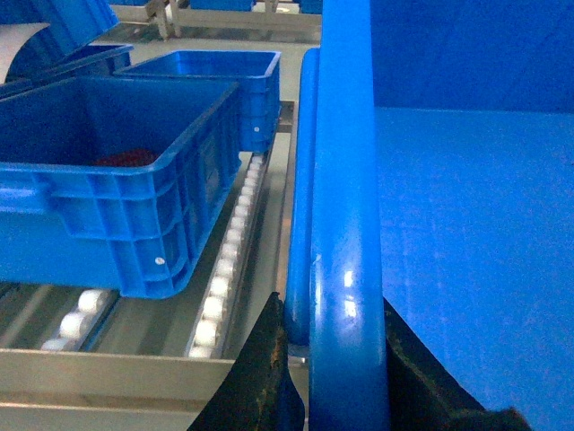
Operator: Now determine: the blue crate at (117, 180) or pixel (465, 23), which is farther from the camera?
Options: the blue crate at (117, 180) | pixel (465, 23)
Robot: the blue crate at (117, 180)
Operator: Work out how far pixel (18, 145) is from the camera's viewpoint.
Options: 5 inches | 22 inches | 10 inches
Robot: 22 inches
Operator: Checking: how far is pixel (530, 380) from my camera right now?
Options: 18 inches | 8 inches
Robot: 8 inches
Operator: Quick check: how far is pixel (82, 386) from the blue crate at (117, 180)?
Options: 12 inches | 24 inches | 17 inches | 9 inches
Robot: 9 inches
